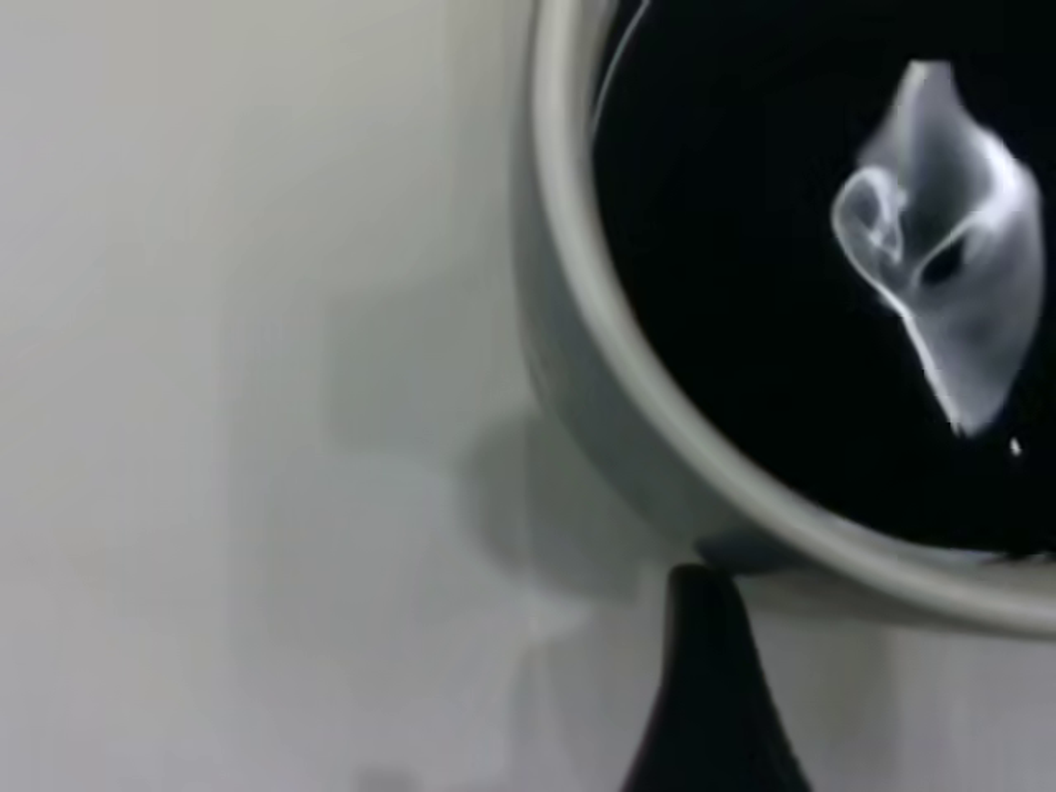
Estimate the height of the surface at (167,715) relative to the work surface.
Relative to the work surface, the height of the surface at (167,715) is 0.0in.
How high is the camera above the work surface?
The camera is 7.1in above the work surface.
